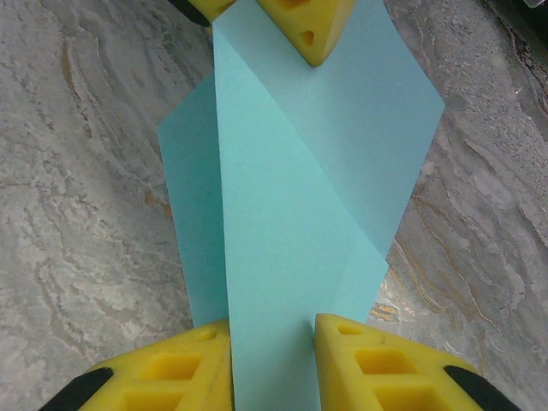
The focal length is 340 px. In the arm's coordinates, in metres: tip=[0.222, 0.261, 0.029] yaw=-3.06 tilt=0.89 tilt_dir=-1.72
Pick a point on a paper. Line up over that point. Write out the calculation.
Paper: at (303, 119)
Spot straight below the gripper: (278, 332)
Gap right in the image ≈ 0.003 m
Gap up in the image ≈ 0.057 m
Image right, in the arm's axes = (cos(yaw), sin(yaw)) = (cos(-3.06), sin(-3.06)) = (-0.997, -0.082)
Image up, in the arm's axes = (-sin(yaw), cos(yaw)) = (0.082, -0.997)
Move = gap right · image right + gap up · image up = 0.003 · (-0.997, -0.082) + 0.057 · (0.082, -0.997) = (0.002, -0.057) m
New position = tip + move = (0.222, 0.261) + (0.002, -0.057) = (0.224, 0.204) m
Length of the move = √(0.002² + (-0.057)²) = 0.057 m
Lined up to begin with (within 0.02 m)? 0.057 ≥ 0.02, so no
